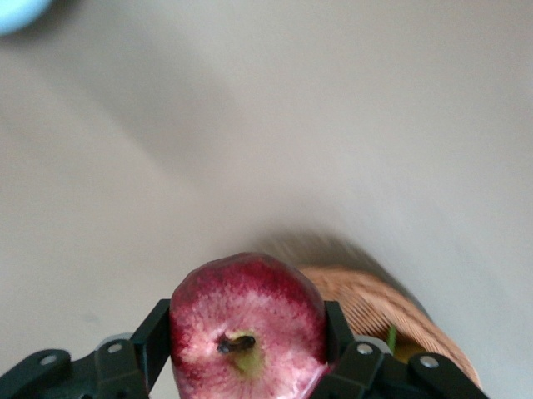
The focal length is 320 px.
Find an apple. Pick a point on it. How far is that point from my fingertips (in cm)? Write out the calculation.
Where the fingertips would meet: pixel (248, 324), depth ≈ 16.4 cm
Apple: pixel (248, 315), depth ≈ 13.1 cm
Ahead = object depth − fingertip depth = 13.1 − 16.4 = -3.3 cm
Right of the fingertips ≈ 0.2 cm
Down from the fingertips ≈ -1.6 cm
Straight-line distance = √(ahead² + right² + down²) = √((-3.3)² + 0.2² + (-1.6)²) = 3.7 cm
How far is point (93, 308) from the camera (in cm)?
40.7
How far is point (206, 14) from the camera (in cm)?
30.5
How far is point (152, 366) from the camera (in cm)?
12.2
